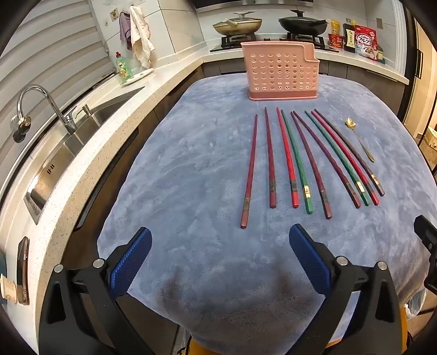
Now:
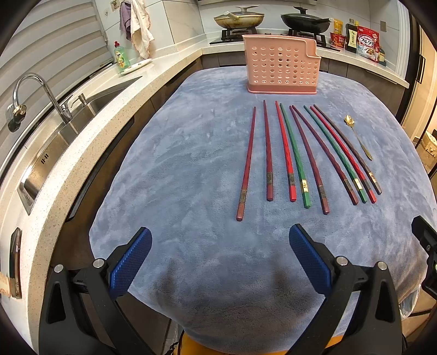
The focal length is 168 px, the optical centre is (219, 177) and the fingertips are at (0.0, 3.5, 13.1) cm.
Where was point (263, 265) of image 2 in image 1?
[267, 270]
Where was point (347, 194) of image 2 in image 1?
[350, 197]
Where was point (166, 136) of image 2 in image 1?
[170, 147]
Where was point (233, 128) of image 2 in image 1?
[235, 136]
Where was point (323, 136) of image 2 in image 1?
[324, 141]
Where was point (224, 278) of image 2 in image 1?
[229, 284]
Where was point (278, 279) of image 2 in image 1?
[281, 284]
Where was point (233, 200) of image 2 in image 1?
[237, 208]
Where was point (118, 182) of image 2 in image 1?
[125, 192]
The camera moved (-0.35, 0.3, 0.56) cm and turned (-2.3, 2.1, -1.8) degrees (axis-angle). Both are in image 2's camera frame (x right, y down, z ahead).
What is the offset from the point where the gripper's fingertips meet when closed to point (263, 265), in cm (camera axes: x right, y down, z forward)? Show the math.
In image 1: (267, 270)
Lens distortion: too large to triangulate
Depth by eye ≈ 15.6 cm
Right of the camera ≈ 4.7 cm
Down from the camera ≈ 9.3 cm
Offset = (right, down, depth) − fingertips = (4.7, 9.3, 15.6) − (0.0, 3.5, 13.1) = (4.7, 5.8, 2.5) cm
Is that point where the fingertips would close? no
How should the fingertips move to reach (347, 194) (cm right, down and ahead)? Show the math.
In image 1: (350, 197)
Lens distortion: too large to triangulate
Depth by eye ≈ 18.3 cm
Right of the camera ≈ 17.9 cm
Down from the camera ≈ 2.4 cm
Offset = (right, down, depth) − fingertips = (17.9, 2.4, 18.3) − (0.0, 3.5, 13.1) = (17.9, -1.1, 5.2) cm
Is that point where the fingertips would close? no
